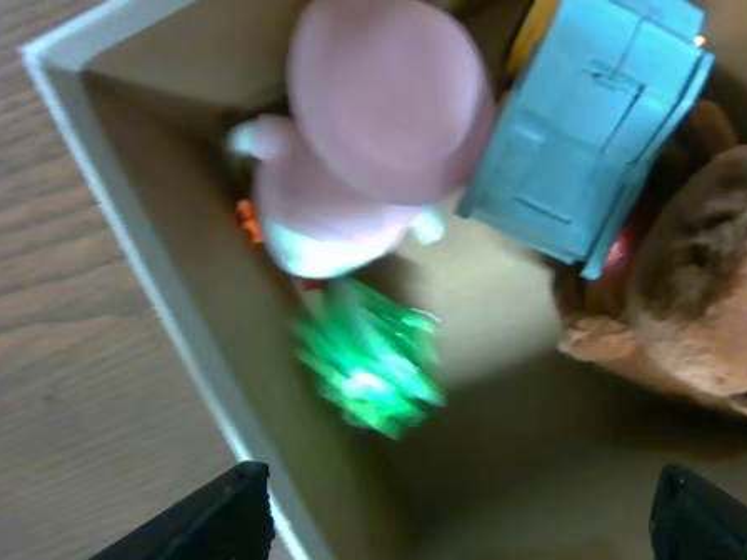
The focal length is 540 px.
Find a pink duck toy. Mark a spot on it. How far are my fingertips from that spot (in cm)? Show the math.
Where the fingertips would meet: at (447, 493), depth ~ 9.5 cm
Pink duck toy: at (379, 147), depth ~ 14.3 cm
Forward = object depth - fingertip depth = 14.3 - 9.5 = 4.8 cm
Right of the fingertips ~ -1.9 cm
Down from the fingertips ~ -7.4 cm
Straight-line distance = sqrt(forward**2 + right**2 + down**2) = sqrt(4.8**2 + (-1.9)**2 + (-7.4)**2) = 9.0 cm
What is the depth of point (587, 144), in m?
0.15
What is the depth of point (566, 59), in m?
0.15
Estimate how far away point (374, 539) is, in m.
0.17
